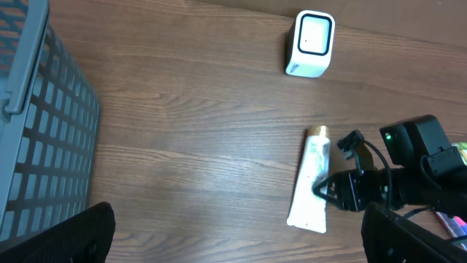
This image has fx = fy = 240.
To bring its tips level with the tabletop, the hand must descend 403 mm.
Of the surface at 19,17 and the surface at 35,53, the surface at 19,17 is lower.
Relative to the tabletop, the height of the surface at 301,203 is 20 mm.
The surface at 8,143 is 264 mm above the tabletop.
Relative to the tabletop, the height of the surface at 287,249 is 0 mm.
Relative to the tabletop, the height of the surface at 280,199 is 0 mm.
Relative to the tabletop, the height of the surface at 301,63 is 53 mm.
